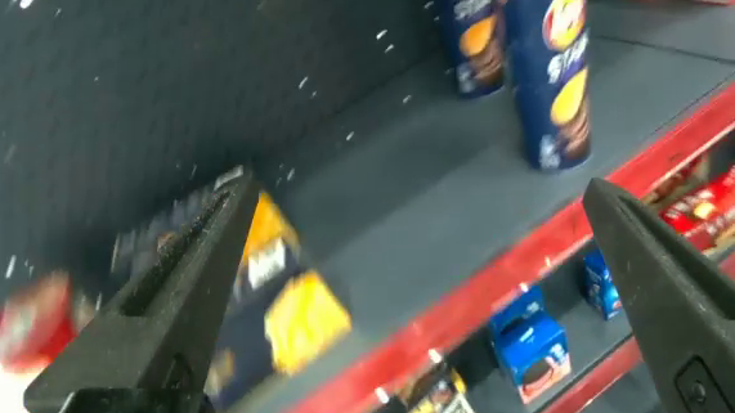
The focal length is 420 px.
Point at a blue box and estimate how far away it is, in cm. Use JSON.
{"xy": [600, 292], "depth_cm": 68.3}
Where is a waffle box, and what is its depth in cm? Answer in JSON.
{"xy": [286, 315], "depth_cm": 33.6}
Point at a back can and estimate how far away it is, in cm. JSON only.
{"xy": [543, 1], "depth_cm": 30.3}
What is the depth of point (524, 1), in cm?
30.7
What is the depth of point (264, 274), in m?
0.315
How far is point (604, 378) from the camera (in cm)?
67.6
